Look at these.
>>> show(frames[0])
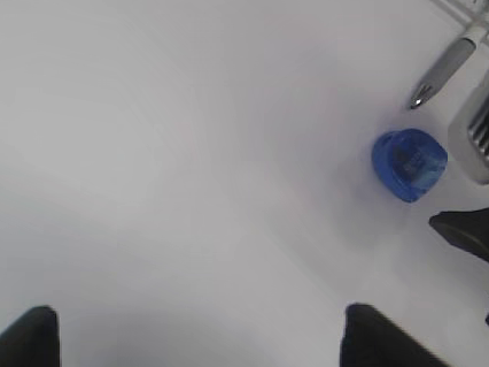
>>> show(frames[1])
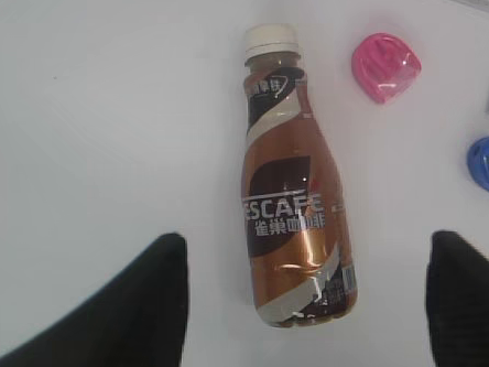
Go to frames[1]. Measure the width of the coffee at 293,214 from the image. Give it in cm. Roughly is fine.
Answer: 5
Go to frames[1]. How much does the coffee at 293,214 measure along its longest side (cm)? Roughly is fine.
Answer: 16
